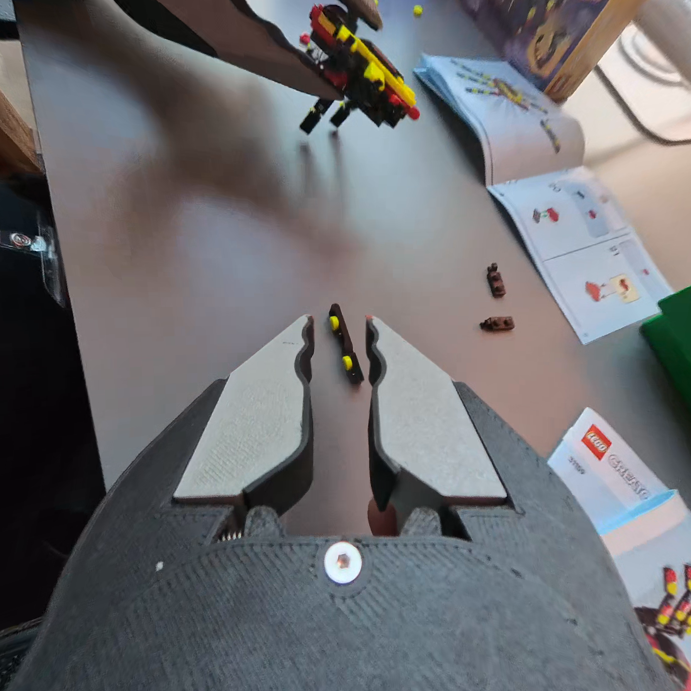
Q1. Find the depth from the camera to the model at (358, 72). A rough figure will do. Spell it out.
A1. Fourteen centimetres

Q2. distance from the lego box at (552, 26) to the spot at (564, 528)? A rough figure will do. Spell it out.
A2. Thirty-seven centimetres

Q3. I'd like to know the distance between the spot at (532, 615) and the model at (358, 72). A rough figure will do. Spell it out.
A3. Nineteen centimetres

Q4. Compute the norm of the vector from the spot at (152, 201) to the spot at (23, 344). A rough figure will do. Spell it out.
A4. Thirteen centimetres

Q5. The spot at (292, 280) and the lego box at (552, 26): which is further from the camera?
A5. The lego box at (552, 26)

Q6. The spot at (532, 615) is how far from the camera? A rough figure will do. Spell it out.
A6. Four centimetres

